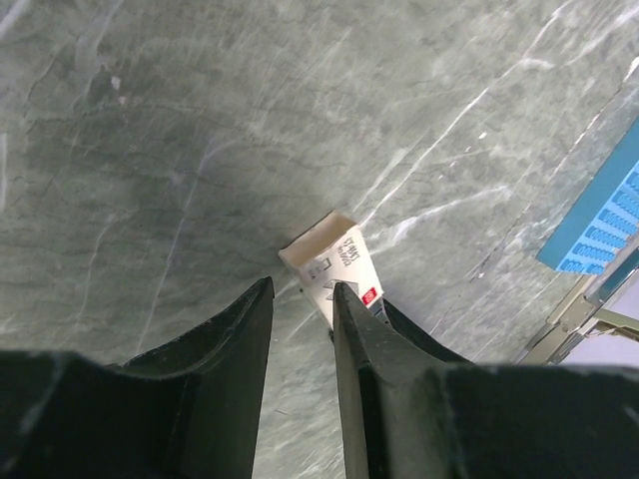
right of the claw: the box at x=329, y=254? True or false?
True.
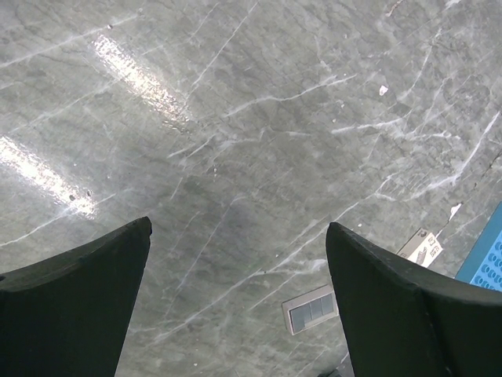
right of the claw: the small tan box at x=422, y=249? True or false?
True.
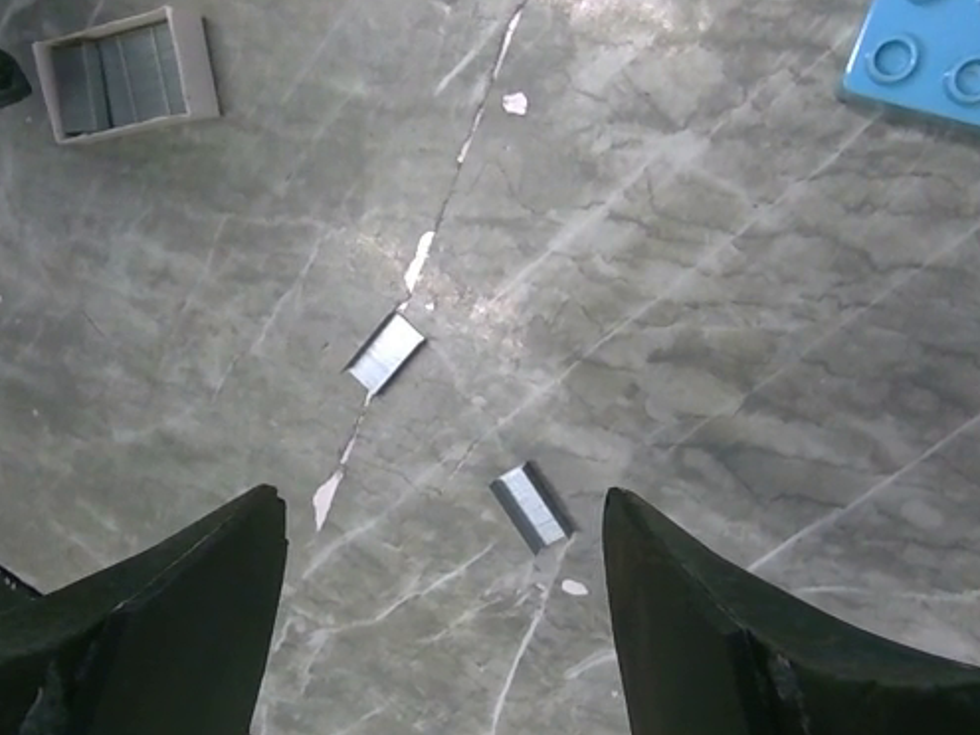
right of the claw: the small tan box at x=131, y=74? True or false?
False.
